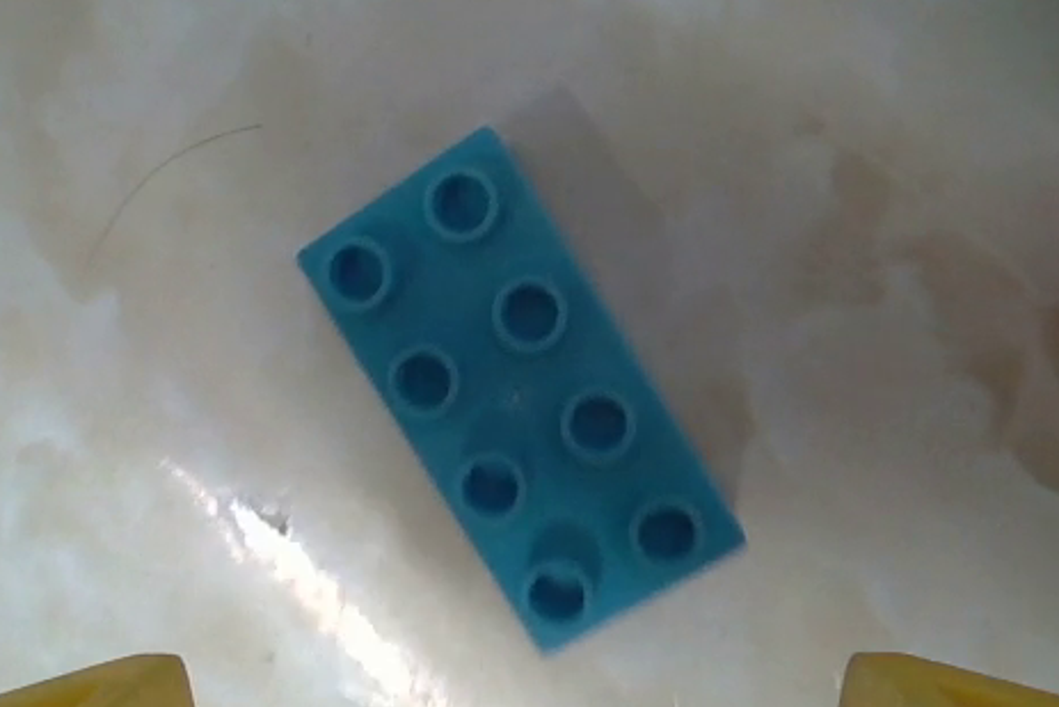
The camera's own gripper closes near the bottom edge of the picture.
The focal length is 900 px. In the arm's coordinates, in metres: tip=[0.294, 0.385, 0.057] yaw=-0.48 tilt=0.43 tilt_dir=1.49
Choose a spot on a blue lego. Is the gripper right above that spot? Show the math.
Blue lego: at (520, 385)
Spot straight below the gripper: (546, 623)
Offset right in the image ≈ -0.004 m
Offset up in the image ≈ 0.031 m
Image right, in the arm's axes = (cos(yaw), sin(yaw)) = (cos(-0.48), sin(-0.48)) = (0.887, -0.462)
Image up, in the arm's axes = (-sin(yaw), cos(yaw)) = (0.462, 0.887)
Move = offset right × image right + offset up × image up = -0.004 × (0.887, -0.462) + 0.031 × (0.462, 0.887) = (0.011, 0.029) m
New position = tip + move = (0.294, 0.385) + (0.011, 0.029) = (0.305, 0.414) m
Length of the move = √(0.011² + 0.029²) = 0.031 m
Lined up (within 0.02 m)? 0.031 ≥ 0.02, so no
